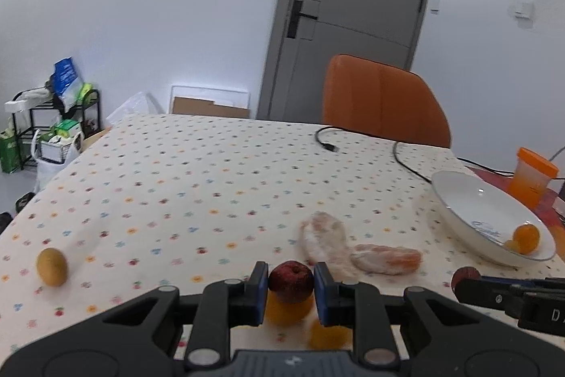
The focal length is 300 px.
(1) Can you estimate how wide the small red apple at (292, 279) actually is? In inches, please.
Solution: Approx. 0.8 inches.
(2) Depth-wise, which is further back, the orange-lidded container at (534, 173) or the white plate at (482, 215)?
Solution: The orange-lidded container.
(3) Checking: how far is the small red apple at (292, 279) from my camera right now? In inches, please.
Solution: Approx. 5.4 inches.
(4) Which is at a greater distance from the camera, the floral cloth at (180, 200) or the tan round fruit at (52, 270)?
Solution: The floral cloth.
